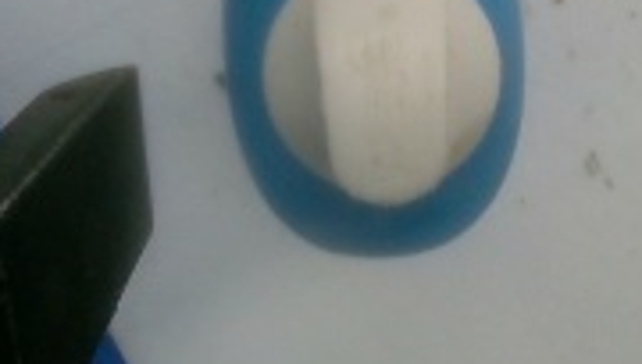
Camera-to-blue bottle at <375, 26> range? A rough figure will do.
97 mm
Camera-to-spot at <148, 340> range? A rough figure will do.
313 mm
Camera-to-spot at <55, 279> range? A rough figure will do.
82 mm
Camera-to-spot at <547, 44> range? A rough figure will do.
286 mm
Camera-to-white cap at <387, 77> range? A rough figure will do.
96 mm
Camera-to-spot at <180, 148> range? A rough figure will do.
298 mm
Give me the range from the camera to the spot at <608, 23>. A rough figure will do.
284 mm
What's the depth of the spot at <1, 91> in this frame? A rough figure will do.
295 mm
